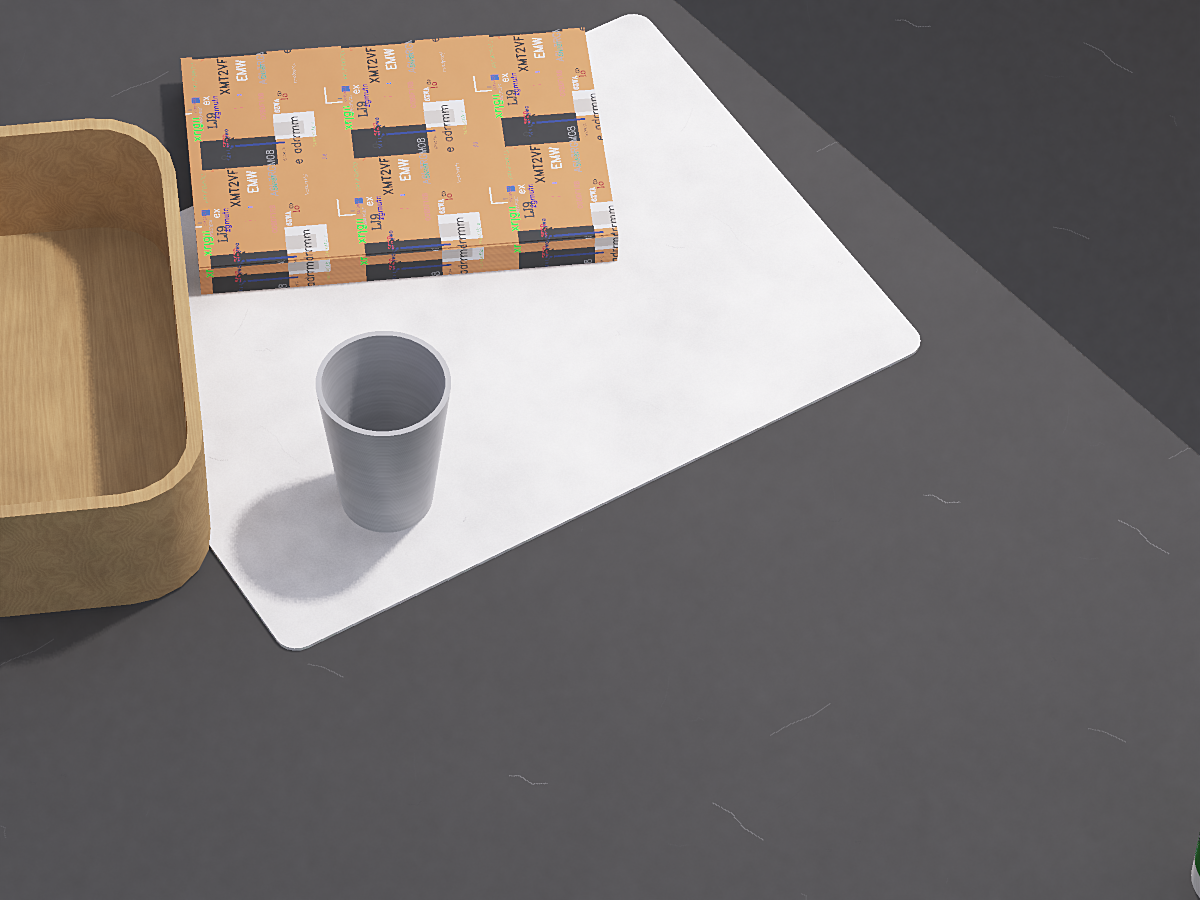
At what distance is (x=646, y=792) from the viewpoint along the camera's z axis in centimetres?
226.8

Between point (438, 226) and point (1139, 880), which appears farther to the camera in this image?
point (438, 226)

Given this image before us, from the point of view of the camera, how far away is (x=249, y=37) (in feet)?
8.48

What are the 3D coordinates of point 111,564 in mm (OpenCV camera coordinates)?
(-248, 58, 2303)

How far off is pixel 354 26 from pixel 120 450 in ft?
1.09

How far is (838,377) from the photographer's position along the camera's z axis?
95.81 inches

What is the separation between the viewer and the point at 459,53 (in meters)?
2.55

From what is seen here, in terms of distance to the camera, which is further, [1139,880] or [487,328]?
[487,328]

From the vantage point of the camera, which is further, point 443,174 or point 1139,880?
point 443,174

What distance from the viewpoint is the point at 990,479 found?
2395 mm

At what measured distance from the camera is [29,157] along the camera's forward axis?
2.44 meters

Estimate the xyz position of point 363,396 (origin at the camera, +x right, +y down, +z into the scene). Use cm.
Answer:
(-12.3, -2.8, 235.2)

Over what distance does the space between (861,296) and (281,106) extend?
340 mm

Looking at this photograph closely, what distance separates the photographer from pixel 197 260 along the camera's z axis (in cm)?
247.7

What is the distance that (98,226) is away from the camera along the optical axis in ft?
8.15

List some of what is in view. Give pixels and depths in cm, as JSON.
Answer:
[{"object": "cup", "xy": [384, 425], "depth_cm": 237.0}]

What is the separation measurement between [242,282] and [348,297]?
0.06 meters

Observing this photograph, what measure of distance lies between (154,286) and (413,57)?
0.21 metres
